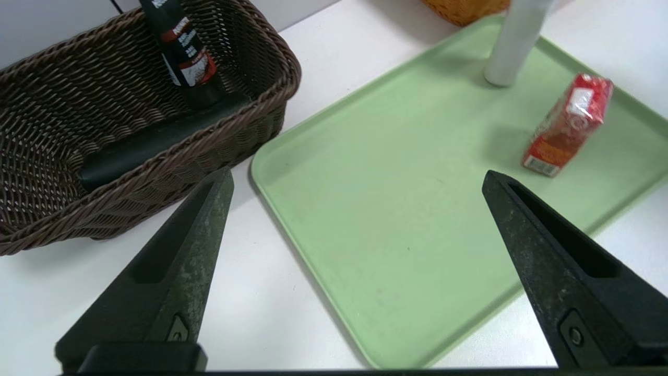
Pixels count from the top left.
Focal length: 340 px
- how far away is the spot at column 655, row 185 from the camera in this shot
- 319 mm
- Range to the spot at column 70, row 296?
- 336 mm
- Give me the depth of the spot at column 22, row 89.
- 337 mm
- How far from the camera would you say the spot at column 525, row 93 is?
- 382 mm
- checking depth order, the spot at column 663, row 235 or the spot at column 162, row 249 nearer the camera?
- The spot at column 162, row 249
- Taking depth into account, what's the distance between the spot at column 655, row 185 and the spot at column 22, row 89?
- 630 mm
